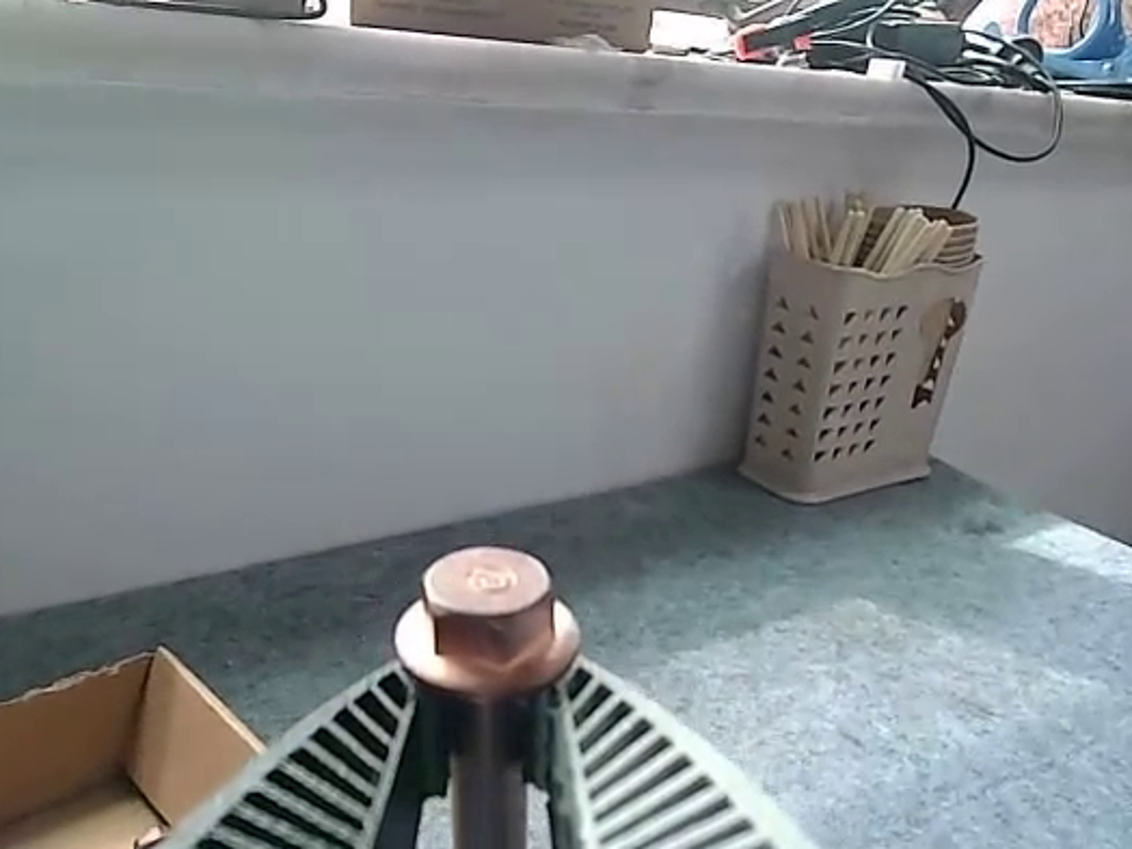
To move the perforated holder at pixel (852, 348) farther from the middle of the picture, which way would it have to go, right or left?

right

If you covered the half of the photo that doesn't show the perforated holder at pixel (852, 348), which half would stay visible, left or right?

right

